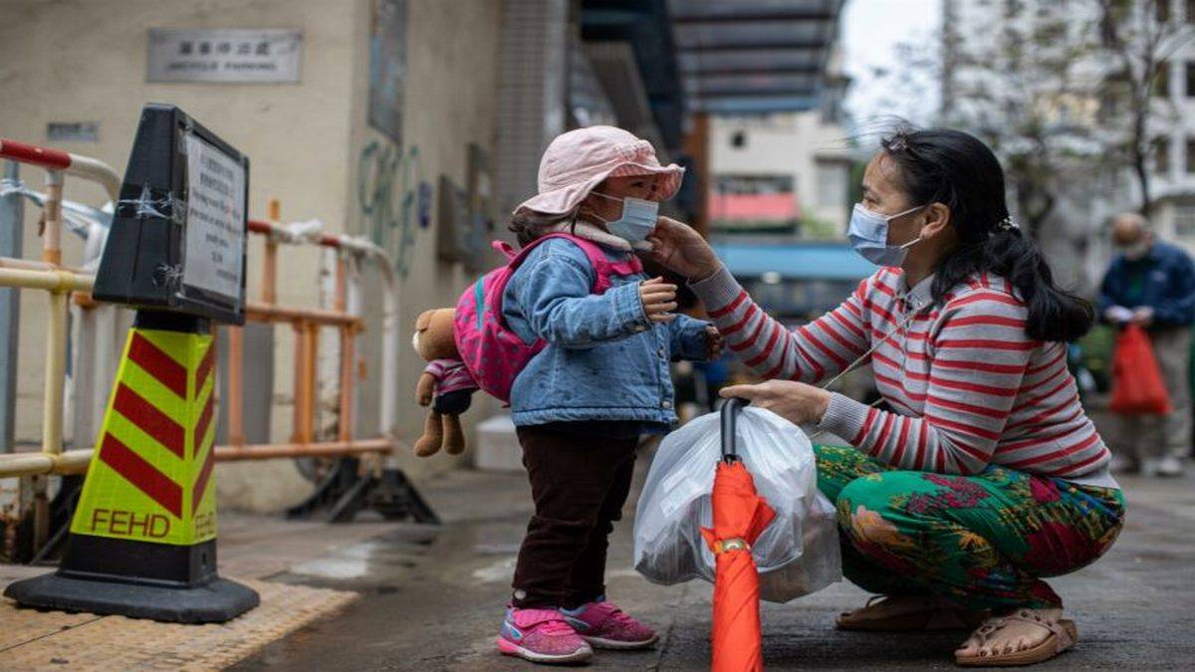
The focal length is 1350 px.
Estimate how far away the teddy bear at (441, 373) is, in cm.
325.2
